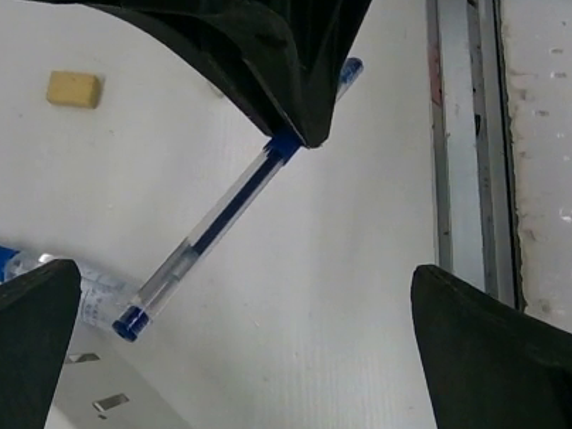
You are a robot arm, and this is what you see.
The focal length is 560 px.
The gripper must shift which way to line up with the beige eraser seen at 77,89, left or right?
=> left
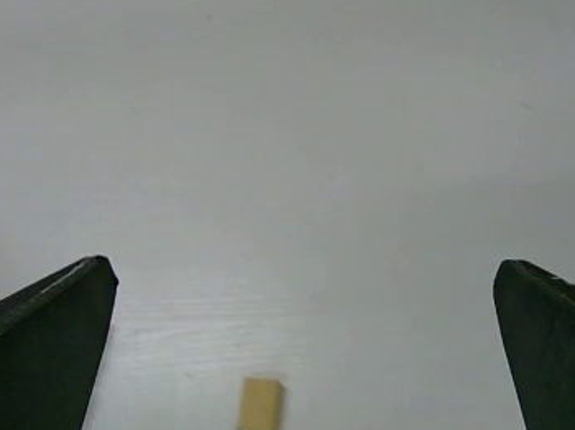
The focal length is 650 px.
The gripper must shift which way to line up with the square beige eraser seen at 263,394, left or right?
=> left
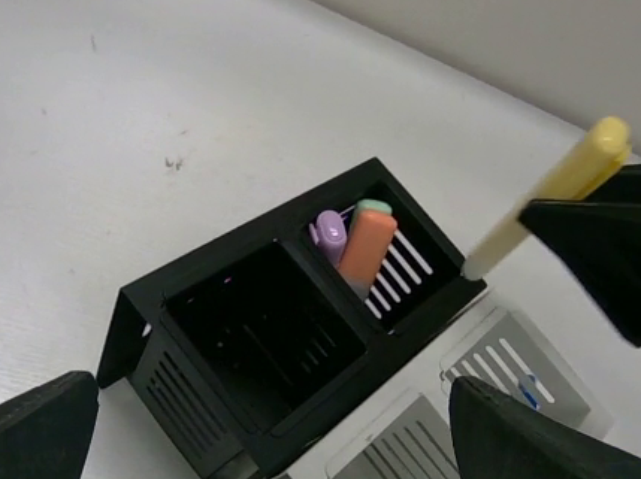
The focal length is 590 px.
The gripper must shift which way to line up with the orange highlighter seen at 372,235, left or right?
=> right
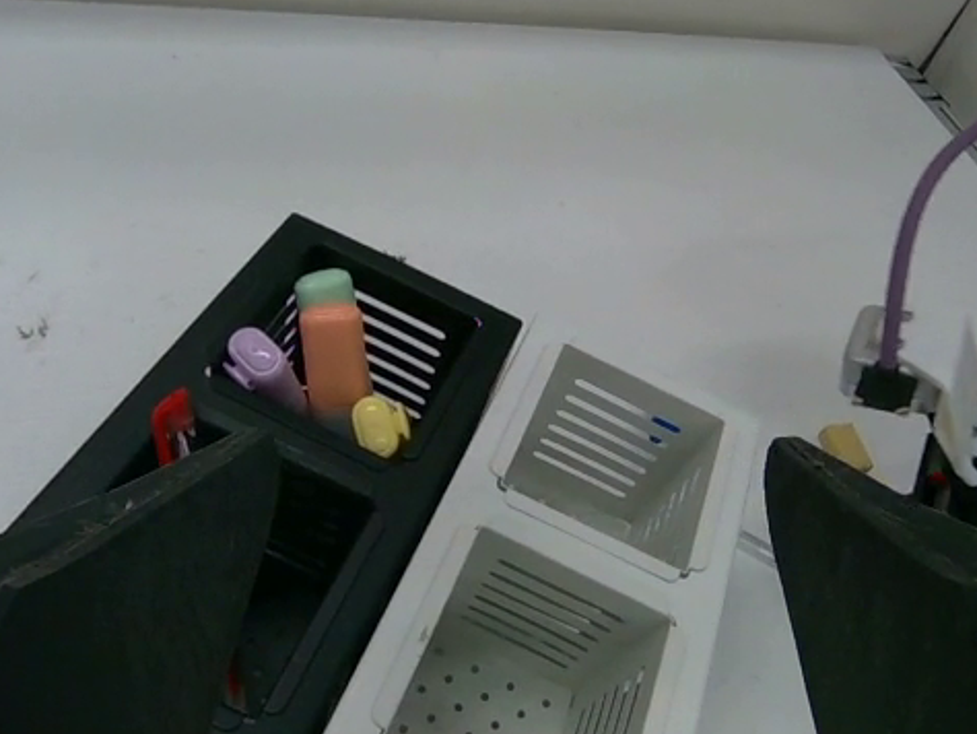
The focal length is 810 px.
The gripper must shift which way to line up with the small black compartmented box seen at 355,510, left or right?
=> left
